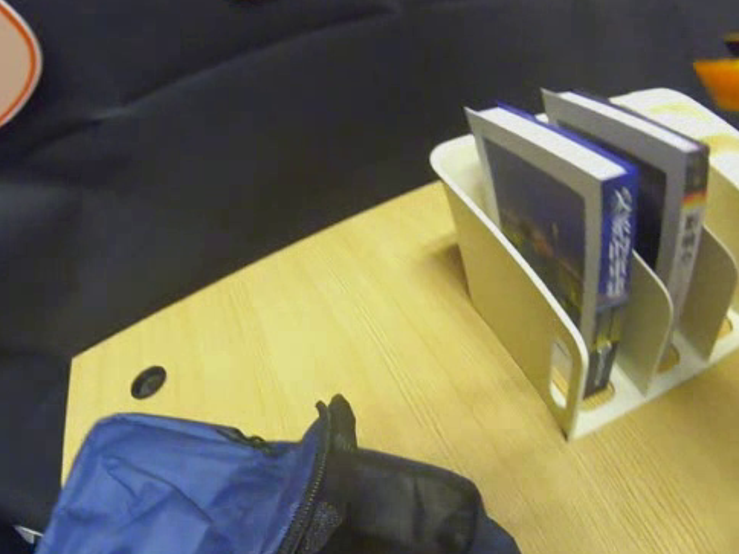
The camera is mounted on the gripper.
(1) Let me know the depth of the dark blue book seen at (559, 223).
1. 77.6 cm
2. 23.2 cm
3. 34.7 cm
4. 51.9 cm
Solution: 3
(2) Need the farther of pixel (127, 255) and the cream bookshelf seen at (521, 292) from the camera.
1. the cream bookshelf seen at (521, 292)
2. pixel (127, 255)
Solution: 2
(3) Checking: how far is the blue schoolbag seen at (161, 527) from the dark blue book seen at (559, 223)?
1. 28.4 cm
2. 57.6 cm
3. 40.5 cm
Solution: 3
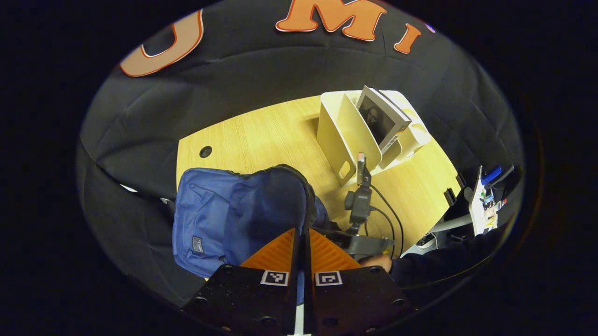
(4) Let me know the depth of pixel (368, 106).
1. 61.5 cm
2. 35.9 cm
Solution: 2
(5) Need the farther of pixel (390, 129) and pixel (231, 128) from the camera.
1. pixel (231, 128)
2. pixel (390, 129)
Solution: 1
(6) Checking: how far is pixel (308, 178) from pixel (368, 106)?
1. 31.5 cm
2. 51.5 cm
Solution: 1
